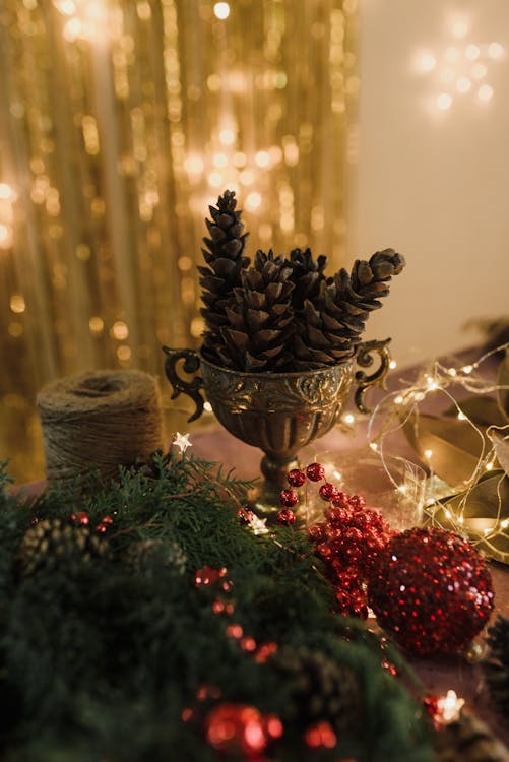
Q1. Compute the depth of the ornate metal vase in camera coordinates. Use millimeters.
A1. 658

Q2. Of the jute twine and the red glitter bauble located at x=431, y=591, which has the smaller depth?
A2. red glitter bauble

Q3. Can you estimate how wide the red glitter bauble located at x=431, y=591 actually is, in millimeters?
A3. 80

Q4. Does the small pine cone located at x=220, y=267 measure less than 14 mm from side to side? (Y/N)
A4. N

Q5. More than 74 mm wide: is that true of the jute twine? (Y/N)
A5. Y

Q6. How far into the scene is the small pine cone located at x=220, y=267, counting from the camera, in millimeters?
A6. 680

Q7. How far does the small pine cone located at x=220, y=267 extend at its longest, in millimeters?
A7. 125

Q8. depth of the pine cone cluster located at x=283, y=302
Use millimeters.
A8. 647

